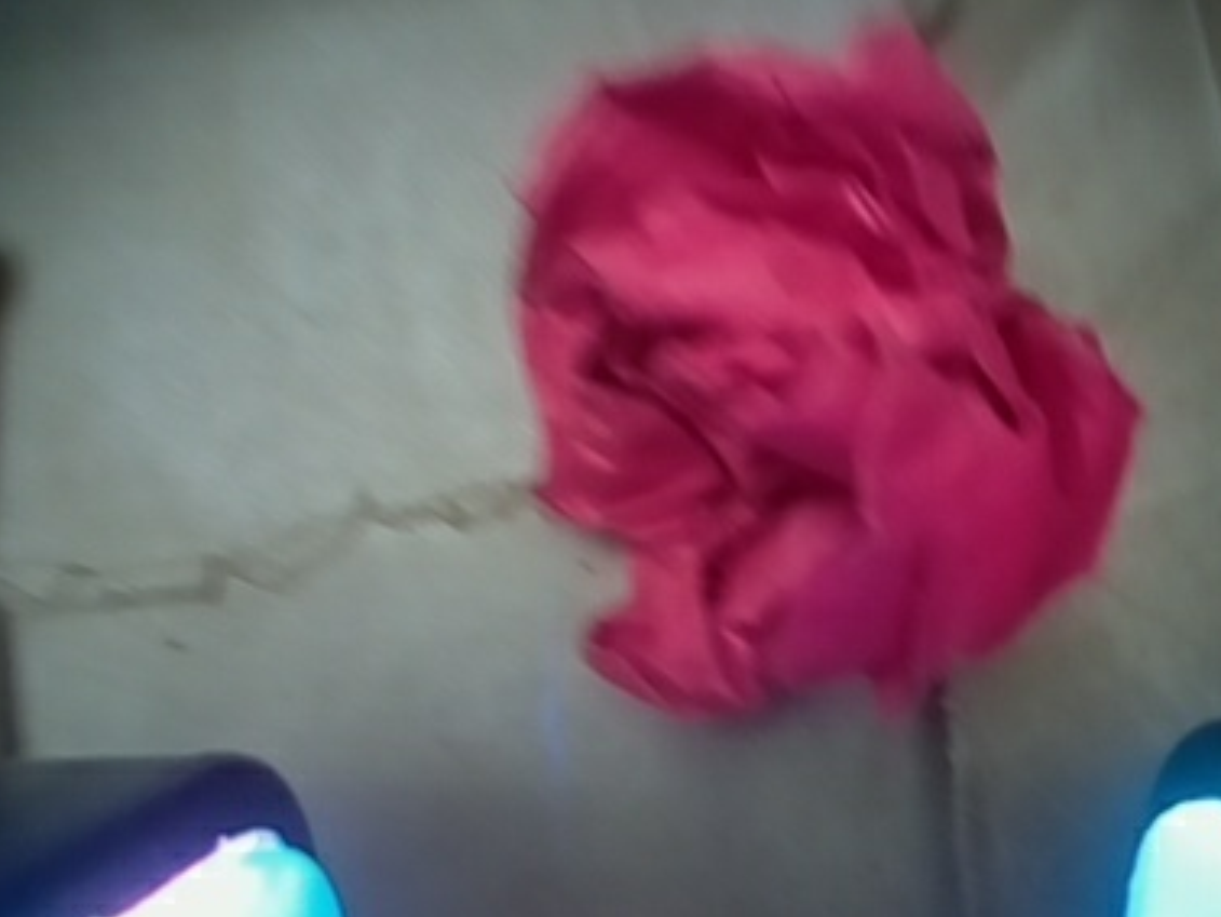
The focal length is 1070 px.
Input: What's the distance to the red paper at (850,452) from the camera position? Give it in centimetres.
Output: Estimated at 7.5cm.
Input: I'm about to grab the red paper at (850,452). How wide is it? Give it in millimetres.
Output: It measures about 50mm.
